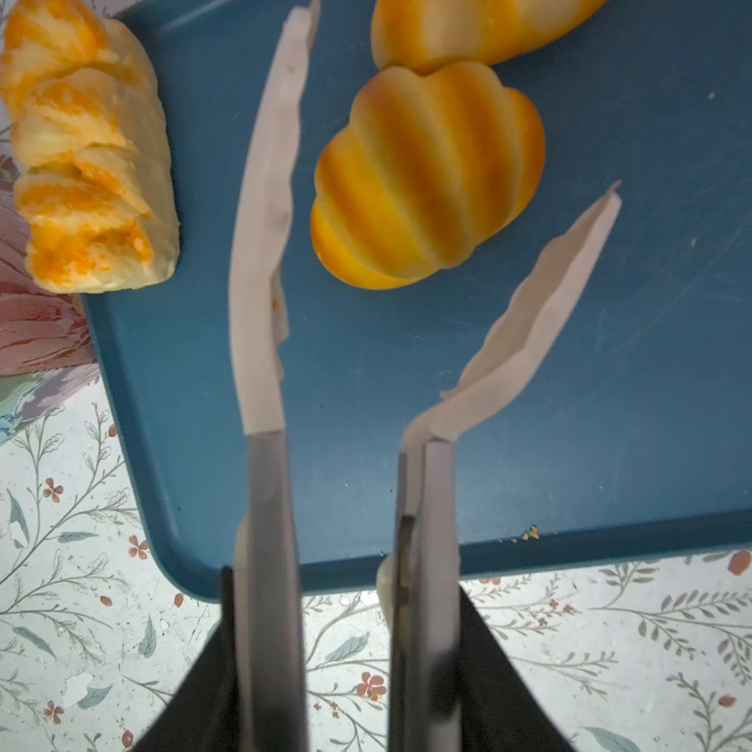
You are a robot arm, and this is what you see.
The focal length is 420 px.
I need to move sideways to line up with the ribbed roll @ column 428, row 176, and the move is 2.5 centimetres to the right.
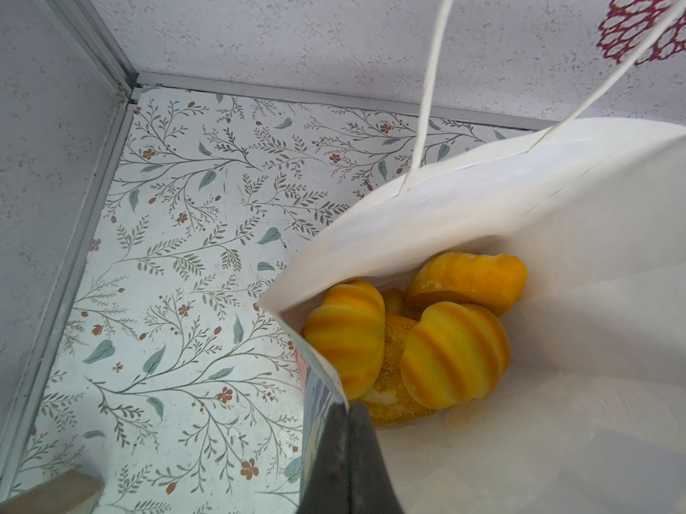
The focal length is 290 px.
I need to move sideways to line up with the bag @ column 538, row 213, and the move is 13.0 centimetres to the right.
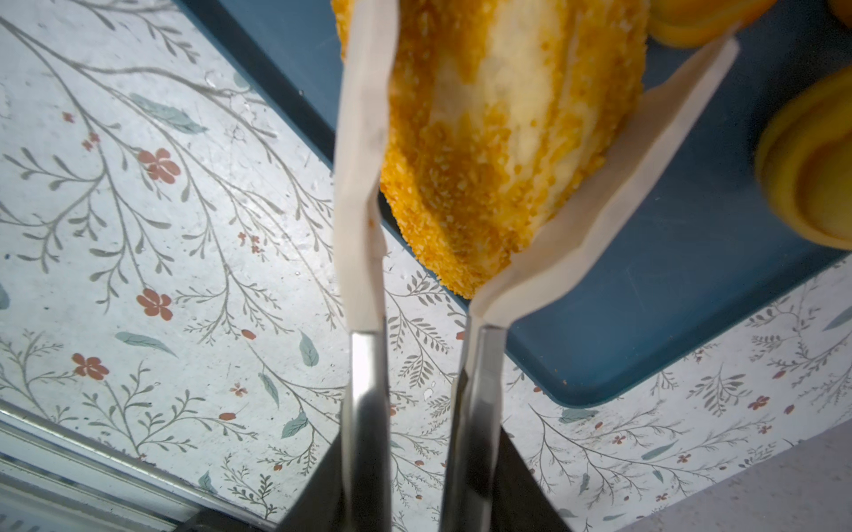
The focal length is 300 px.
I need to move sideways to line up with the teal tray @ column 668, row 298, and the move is 15.9 centimetres to the right.
